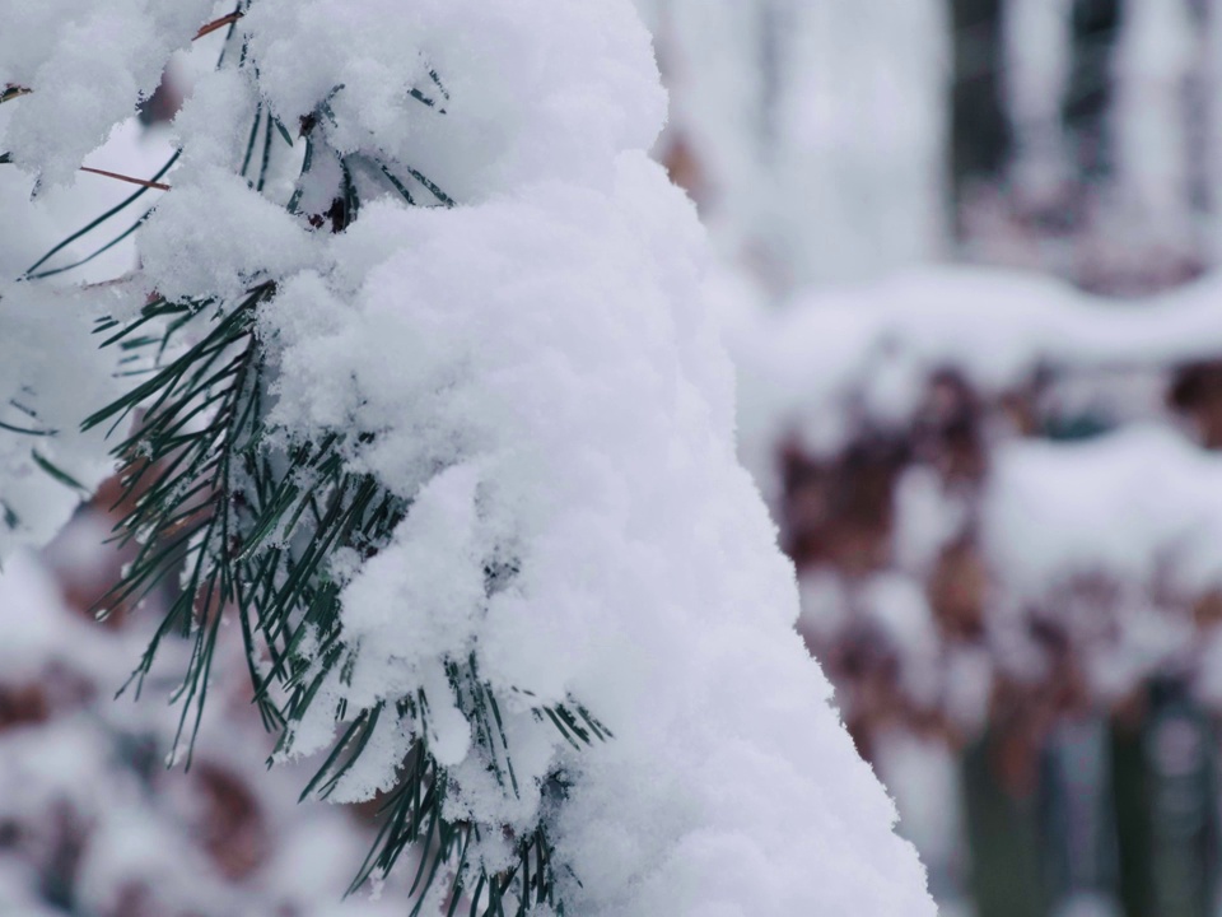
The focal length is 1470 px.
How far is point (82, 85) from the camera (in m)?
0.369
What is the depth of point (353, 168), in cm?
37.0
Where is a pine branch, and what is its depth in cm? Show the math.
Location: (288, 549)
Opposite edges: (255, 111), (451, 907)
Apparent size = √((451 − 255)² + (907 − 111)²) = 820 px
Actual size ≈ 21.0 cm
Depth = focal length × actual size ÷ apparent size = 1470 × 21.0 ÷ 820 = 37.6 cm
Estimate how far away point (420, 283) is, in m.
0.345
